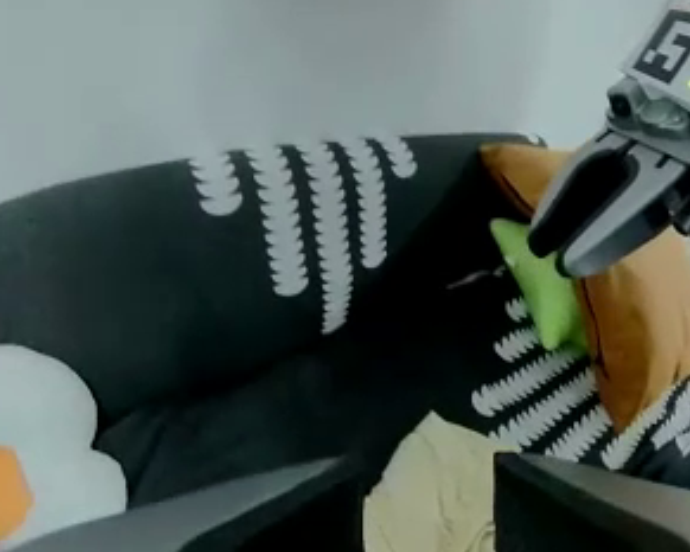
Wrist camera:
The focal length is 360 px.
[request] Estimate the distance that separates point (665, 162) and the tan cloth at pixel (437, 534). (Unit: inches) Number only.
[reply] 16.5
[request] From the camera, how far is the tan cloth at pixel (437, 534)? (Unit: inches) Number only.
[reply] 13.4
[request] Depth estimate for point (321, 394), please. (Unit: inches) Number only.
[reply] 20.1
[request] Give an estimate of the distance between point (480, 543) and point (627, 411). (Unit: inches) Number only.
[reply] 10.8
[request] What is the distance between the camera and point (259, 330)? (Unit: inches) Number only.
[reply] 19.7
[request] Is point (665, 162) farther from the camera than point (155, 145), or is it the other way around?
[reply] point (155, 145)
